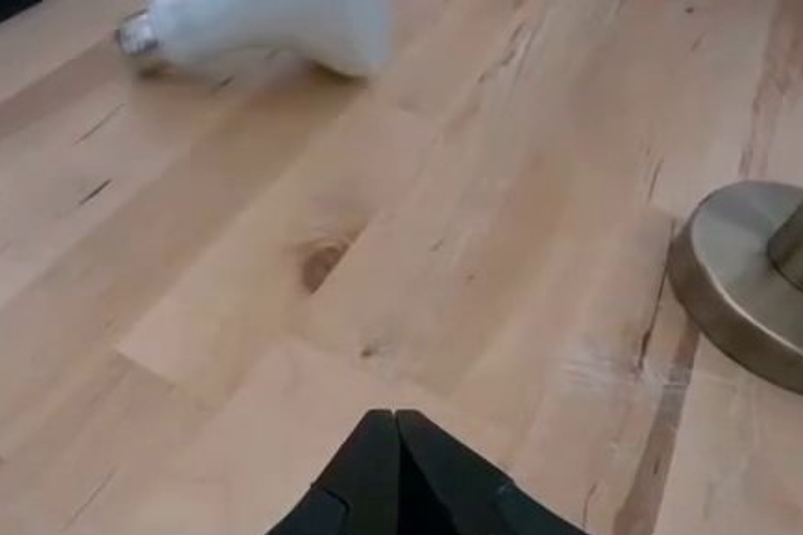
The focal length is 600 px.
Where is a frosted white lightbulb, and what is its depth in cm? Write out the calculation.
Pixel: (180, 30)
Endpoints: (117, 38), (389, 38)
Size in pixels = 389 - 117 = 272 px
True size ~ 13.4 cm
Depth = focal length * true size / size in pixels = 600 * 13.4 / 272 = 29.6 cm
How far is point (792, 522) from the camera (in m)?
0.18
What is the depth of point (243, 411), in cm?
19.0
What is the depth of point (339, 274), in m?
0.23
